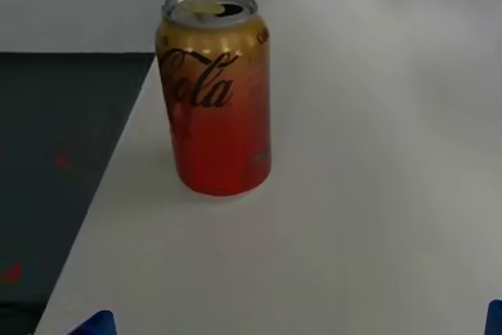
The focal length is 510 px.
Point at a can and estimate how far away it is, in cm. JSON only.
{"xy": [213, 62], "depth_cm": 26.6}
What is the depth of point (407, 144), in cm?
39.3
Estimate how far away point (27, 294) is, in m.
1.16
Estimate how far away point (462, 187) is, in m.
0.36
